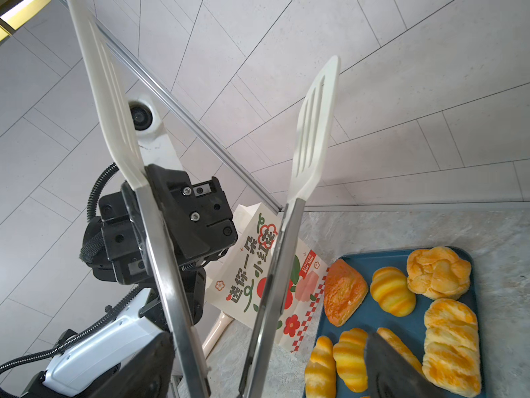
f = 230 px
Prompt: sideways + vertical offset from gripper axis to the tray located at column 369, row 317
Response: right by 21.1 centimetres, down by 27.3 centimetres

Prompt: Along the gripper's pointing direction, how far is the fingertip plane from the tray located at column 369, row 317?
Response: 24.6 centimetres

